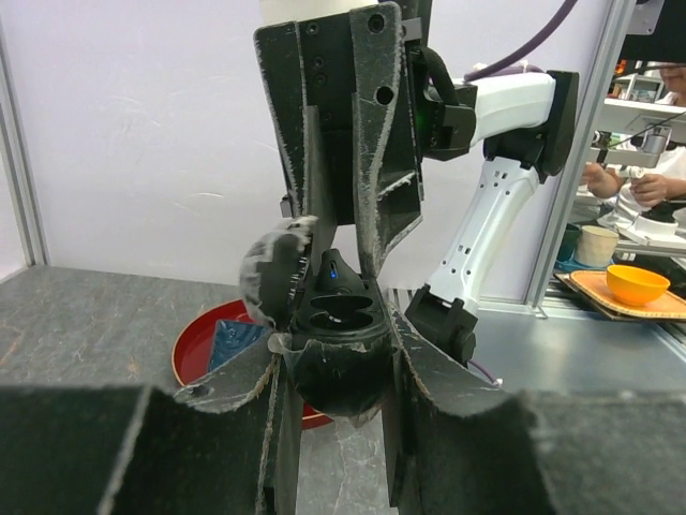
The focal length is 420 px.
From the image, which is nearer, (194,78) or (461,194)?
(194,78)

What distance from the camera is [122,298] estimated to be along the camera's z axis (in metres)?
0.738

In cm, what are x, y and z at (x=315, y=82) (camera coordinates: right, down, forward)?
(-1.6, -8.2, 19.5)

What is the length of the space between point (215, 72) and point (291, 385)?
74.8cm

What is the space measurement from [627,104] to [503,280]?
1.499 ft

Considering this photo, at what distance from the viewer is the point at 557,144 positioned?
0.489 m

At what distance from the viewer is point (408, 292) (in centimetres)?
86.6

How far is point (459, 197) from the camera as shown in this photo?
0.799 metres

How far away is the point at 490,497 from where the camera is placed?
1.64 inches

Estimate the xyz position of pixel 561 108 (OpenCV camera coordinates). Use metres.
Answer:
(0.238, -0.168, 0.467)

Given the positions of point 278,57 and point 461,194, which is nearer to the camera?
point 278,57

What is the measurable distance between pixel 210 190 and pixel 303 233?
2.401 feet

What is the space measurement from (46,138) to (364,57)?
830 millimetres

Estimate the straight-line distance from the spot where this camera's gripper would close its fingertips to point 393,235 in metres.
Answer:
0.059

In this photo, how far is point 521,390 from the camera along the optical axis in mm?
609

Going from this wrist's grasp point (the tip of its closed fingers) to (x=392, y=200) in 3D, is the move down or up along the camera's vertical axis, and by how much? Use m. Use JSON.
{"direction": "up", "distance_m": 0.047}

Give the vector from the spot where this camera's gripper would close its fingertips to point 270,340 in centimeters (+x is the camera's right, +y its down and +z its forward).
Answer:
(-1.8, 0.2, -4.5)

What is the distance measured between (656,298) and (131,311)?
990 millimetres

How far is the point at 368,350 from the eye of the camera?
9.2cm

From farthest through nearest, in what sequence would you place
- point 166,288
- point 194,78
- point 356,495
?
point 166,288 > point 194,78 > point 356,495

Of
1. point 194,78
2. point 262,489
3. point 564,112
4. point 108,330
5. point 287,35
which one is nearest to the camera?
point 262,489

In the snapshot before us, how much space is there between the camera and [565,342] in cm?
73.9

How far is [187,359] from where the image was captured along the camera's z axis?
1.927 ft

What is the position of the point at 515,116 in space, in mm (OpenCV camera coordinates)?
(171, -147, 430)

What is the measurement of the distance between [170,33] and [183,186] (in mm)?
259

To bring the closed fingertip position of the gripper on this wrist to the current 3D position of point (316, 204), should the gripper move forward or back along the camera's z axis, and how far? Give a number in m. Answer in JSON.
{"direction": "forward", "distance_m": 0.025}

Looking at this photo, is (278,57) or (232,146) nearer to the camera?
(278,57)
